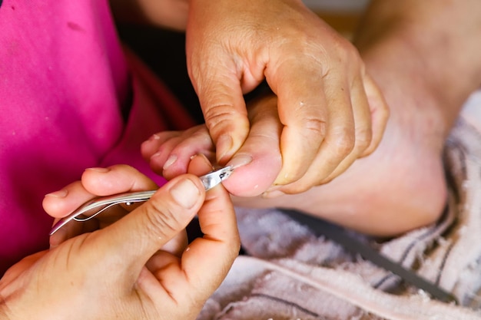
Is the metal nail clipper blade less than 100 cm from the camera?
yes

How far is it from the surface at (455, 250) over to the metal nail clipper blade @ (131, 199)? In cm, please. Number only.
27.9

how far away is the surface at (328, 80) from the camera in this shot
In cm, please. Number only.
46.2

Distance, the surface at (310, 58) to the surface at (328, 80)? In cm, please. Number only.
1.9

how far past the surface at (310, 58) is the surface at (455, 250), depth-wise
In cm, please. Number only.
11.0

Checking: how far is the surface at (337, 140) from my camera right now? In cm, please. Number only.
45.7

